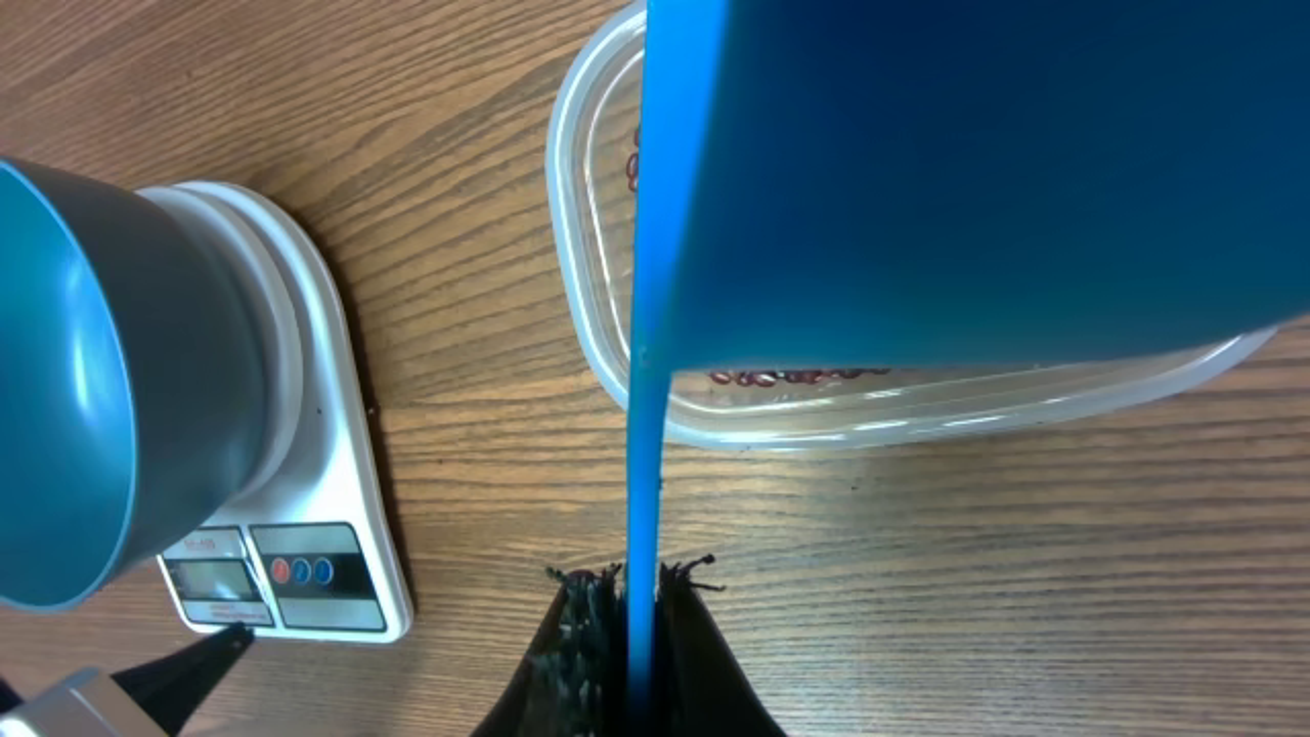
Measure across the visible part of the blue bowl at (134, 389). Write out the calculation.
Real size ≈ 13.1 cm
Edge pixels: (133, 195), (133, 564)
Size in pixels = 564 − 195 = 369 px
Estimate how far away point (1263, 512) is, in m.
0.189
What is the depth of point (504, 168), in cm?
26.2
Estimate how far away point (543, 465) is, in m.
0.274
